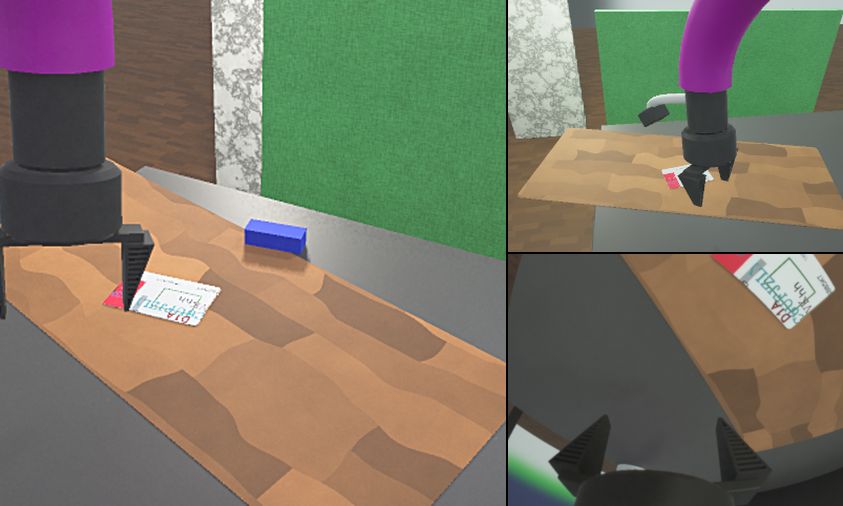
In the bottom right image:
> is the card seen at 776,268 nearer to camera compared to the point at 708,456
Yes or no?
Yes
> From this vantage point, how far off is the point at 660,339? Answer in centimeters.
It's about 16.2 centimeters away.
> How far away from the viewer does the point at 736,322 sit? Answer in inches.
5.5 inches.
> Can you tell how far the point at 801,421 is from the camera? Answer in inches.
Close to 8.9 inches.
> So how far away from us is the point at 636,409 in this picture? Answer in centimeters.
About 24.6 centimeters.
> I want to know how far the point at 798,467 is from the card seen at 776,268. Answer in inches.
17.4 inches or so.
